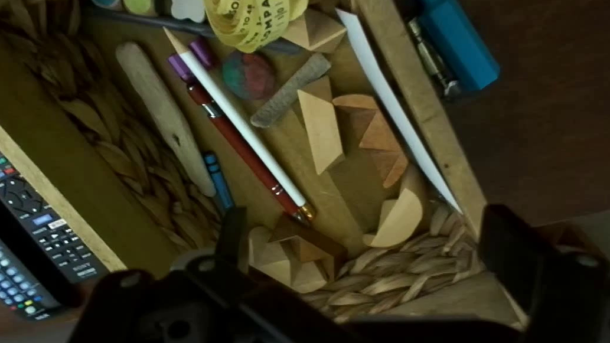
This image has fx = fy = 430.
Compute the depth of the surface at (365, 199) in camera coordinates.
A) 34.2 centimeters B) 114.4 centimeters C) 18.7 centimeters D) 62.6 centimeters
A)
What depth would a depth sensor at the camera report for the surface at (160, 336)?
A) 45.3 centimeters B) 11.1 centimeters C) 22.4 centimeters
B)
What depth would a depth sensor at the camera report for the surface at (345, 134)?
A) 31.7 centimeters B) 47.1 centimeters C) 21.4 centimeters
A)
camera to the surface at (316, 173) distance pls
A) 69.2 centimeters B) 31.5 centimeters C) 151.8 centimeters
B)
Is it the case that the surface at (422, 137) is closer to the camera than the surface at (230, 154)?
A) Yes B) No
A)
